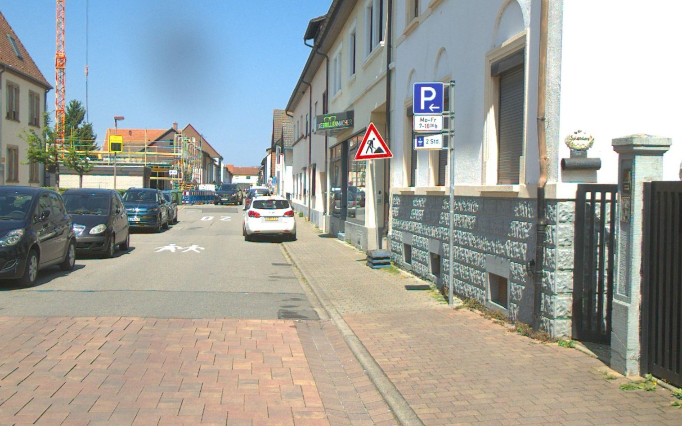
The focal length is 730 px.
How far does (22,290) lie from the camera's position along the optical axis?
38.0ft

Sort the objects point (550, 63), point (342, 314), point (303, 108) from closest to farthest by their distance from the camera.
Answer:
point (550, 63), point (342, 314), point (303, 108)

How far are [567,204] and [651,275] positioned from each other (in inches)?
61.7

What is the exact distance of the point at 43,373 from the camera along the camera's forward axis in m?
6.29

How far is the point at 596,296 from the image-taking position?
291 inches

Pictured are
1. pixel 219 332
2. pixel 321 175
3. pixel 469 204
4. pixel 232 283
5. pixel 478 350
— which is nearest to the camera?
pixel 478 350

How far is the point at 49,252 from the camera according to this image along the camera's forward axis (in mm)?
12865

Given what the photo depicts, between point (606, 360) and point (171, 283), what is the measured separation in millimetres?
8046

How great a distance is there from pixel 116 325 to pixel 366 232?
441 inches

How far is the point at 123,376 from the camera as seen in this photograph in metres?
6.34

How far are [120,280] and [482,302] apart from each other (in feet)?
21.5

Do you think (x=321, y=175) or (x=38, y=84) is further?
(x=38, y=84)

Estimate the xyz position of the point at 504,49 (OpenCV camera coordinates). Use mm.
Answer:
(2057, -1967, 9233)

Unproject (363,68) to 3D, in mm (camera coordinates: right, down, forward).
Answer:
(617, -3794, 20030)

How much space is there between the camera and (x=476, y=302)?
10.1 meters

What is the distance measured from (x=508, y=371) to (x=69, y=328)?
504 centimetres

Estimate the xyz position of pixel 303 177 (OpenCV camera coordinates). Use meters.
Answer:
(-2.27, -2.04, 43.46)

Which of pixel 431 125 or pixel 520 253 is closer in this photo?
pixel 520 253

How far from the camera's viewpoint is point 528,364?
6808 mm

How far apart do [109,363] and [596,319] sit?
478 cm

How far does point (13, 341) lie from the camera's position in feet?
24.9

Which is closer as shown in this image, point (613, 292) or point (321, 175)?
point (613, 292)

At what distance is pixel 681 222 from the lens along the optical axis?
575 cm
